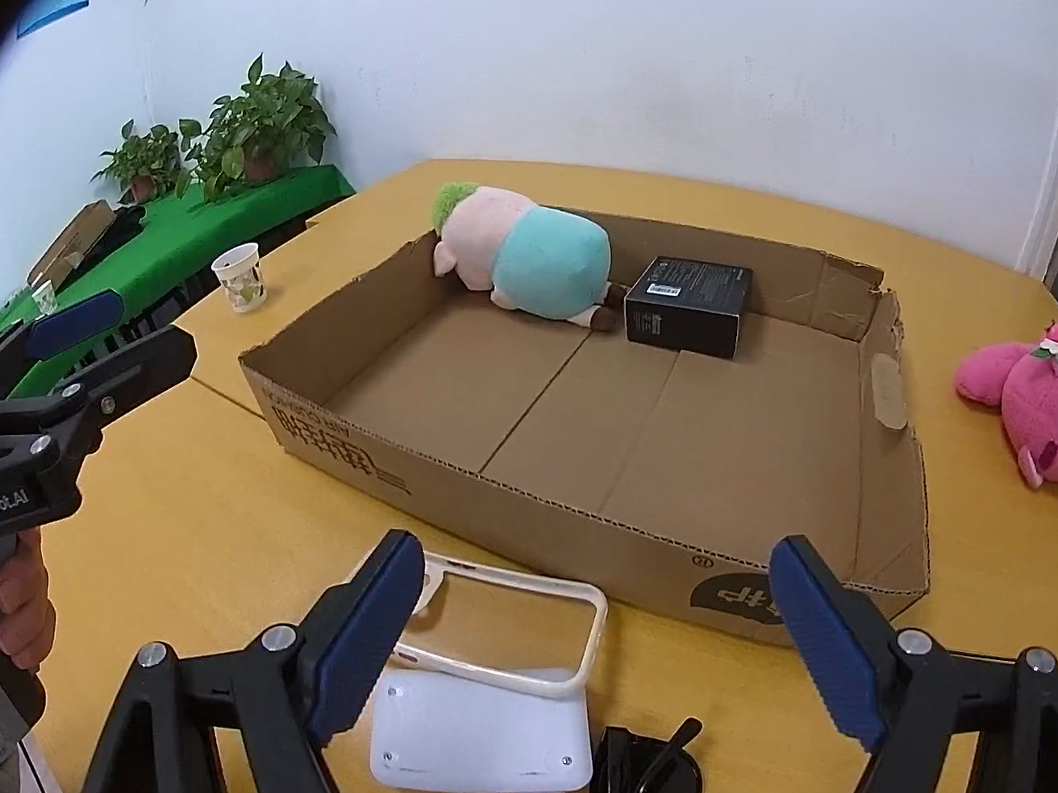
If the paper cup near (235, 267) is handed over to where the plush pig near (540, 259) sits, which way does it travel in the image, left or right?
right

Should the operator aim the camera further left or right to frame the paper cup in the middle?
left

